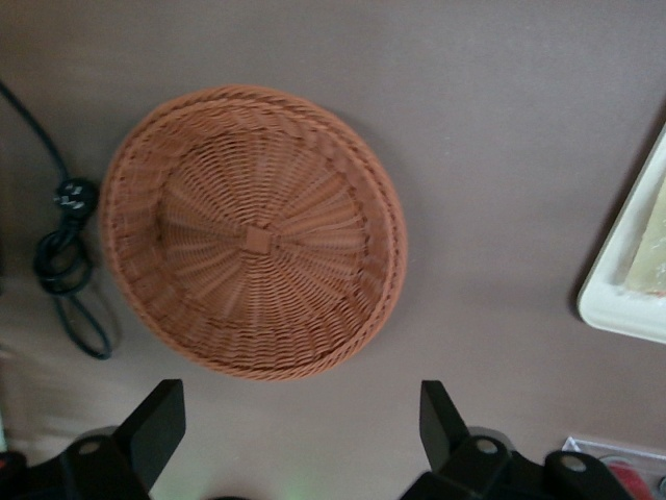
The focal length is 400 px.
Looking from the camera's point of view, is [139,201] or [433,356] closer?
[139,201]

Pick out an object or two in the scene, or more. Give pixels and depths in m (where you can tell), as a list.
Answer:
- sandwich (650,250)
- black cable (63,260)
- tray (624,303): 0.420 m

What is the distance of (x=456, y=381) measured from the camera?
1.576 ft

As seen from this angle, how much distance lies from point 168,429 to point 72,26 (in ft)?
1.322

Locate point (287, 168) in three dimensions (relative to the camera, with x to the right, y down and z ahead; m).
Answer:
(-0.046, -0.083, 0.385)

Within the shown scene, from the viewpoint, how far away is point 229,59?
36.9cm

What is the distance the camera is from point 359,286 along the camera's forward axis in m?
0.419

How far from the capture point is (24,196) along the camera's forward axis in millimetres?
434

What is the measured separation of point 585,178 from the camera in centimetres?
38.5

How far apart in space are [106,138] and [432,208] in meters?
0.336

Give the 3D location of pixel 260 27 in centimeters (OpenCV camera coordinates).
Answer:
(-6.7, -20.3, 35.8)

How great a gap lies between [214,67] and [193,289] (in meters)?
0.228

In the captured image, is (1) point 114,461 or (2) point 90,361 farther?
(2) point 90,361

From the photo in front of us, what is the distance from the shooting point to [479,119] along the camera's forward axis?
0.373m

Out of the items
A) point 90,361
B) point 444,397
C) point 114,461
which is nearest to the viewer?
point 114,461

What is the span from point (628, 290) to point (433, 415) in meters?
0.397

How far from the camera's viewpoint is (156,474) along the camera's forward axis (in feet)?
0.405

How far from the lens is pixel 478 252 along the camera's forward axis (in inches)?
16.53
